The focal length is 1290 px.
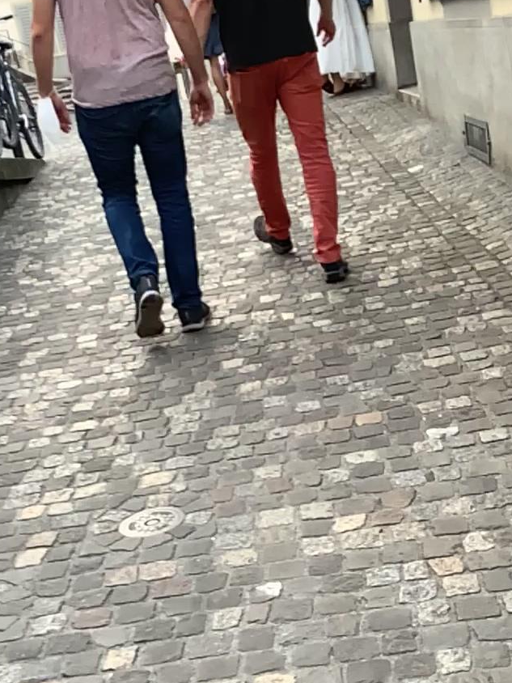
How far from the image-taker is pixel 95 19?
498 centimetres

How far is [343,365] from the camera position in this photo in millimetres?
4531

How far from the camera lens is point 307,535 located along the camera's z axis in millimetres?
3270

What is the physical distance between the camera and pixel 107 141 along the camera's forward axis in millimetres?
5014

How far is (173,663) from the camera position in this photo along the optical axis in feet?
9.16

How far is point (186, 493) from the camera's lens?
3.68 metres

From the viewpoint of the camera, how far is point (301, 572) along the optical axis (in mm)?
3082

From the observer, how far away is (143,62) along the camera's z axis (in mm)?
4960
